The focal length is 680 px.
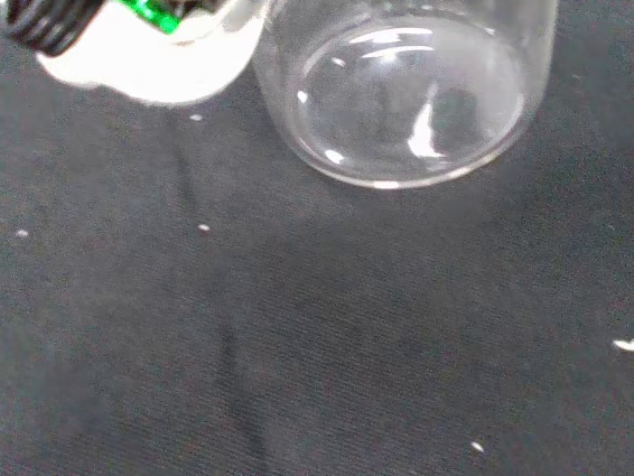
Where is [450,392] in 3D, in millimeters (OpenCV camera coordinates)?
(26, 30, 131)

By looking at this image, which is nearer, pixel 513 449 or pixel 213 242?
pixel 513 449

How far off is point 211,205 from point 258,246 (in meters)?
0.016

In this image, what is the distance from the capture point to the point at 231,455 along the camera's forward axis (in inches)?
4.95

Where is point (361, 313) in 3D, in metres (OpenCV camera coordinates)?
(0.009, 0.015, 0.140)

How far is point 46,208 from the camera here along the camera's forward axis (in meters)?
0.154

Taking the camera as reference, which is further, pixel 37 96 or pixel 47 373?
pixel 37 96

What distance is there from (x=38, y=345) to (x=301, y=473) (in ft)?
0.190

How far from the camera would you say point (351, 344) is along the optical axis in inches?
5.38

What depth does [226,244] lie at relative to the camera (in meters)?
0.149

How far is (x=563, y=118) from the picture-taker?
166mm

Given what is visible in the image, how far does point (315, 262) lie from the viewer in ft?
0.480

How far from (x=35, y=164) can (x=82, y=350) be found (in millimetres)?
50

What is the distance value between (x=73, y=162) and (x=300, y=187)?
0.175 feet

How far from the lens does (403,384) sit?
5.21 inches

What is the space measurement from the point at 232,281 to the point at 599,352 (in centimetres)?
7.5

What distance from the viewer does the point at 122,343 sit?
0.451 ft

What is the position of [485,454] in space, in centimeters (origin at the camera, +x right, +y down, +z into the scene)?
(3.1, 4.0, 12.5)

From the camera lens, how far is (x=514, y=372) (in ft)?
0.438

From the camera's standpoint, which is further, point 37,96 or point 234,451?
point 37,96
